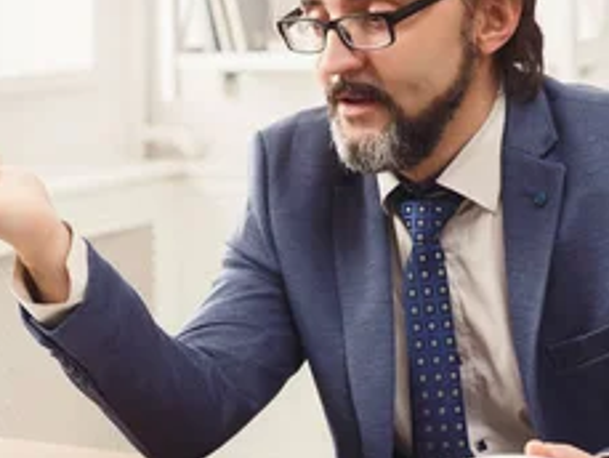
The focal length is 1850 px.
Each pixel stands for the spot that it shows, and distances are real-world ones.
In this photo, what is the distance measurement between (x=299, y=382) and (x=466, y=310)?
1976 mm

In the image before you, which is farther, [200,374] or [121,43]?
[121,43]

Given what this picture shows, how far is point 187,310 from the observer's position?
3894 millimetres

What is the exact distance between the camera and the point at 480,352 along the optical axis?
1.92 metres

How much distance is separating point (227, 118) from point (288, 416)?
0.63 m

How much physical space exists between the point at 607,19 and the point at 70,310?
6.80 feet

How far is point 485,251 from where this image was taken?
1914 mm

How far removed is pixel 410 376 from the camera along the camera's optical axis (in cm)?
190

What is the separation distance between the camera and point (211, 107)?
385 centimetres

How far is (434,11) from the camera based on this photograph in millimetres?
1943

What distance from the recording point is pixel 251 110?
3.83 m

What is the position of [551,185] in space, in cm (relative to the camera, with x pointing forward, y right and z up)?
(187, 24, 4)

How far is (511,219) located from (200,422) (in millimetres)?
380

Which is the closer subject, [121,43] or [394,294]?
[394,294]

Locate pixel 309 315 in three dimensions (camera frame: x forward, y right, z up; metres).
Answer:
(1.94, 0.01, -0.09)

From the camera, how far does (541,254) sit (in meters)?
1.85

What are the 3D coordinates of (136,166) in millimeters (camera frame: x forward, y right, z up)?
(3739, -338, 127)

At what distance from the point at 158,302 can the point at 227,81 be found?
1.58 ft

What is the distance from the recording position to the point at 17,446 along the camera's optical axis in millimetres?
1788

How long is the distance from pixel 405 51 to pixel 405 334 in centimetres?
29
